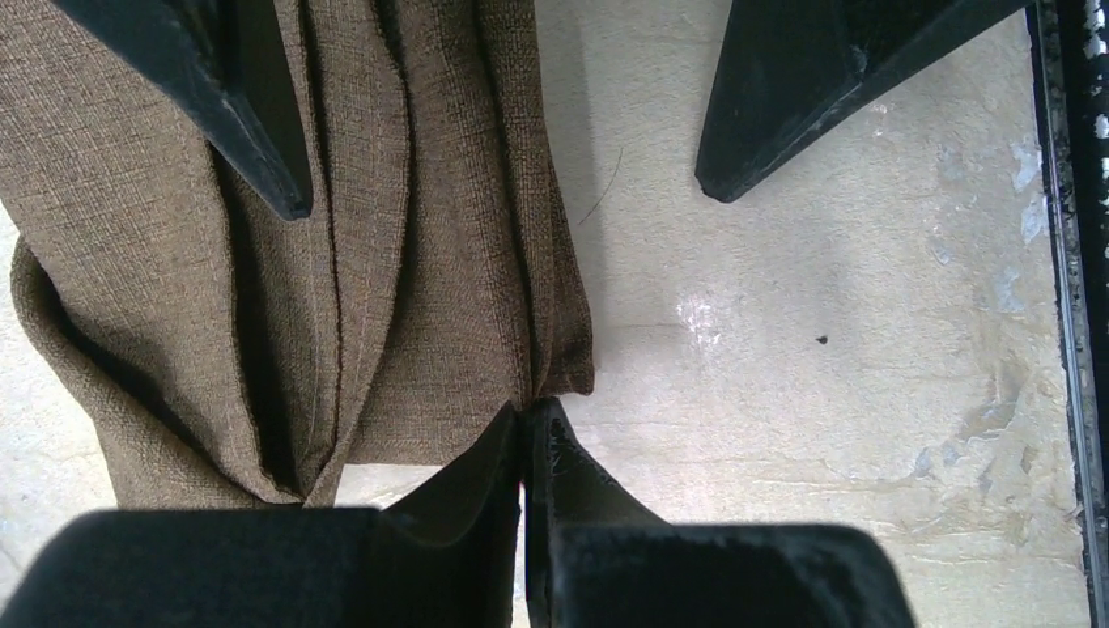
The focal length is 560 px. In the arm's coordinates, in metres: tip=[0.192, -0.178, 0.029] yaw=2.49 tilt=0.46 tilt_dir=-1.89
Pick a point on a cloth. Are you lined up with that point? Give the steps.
Cloth: at (271, 349)
Going straight down, the gripper lands at: (541, 393)
Gap right in the picture ≈ -0.075 m
Gap up in the picture ≈ 0.011 m
Picture right, in the arm's axes = (cos(yaw), sin(yaw)) = (cos(2.49), sin(2.49)) = (-0.795, 0.606)
Picture up, in the arm's axes = (-sin(yaw), cos(yaw)) = (-0.606, -0.795)
Move = gap right × picture right + gap up × picture up = -0.075 × (-0.795, 0.606) + 0.011 × (-0.606, -0.795) = (0.053, -0.054) m
Target = tip + move = (0.192, -0.178) + (0.053, -0.054) = (0.245, -0.232) m
Distance to move = √(0.053² + (-0.054)²) = 0.076 m
Lined up (within 0.02 m)? 0.076 ≥ 0.02, so no
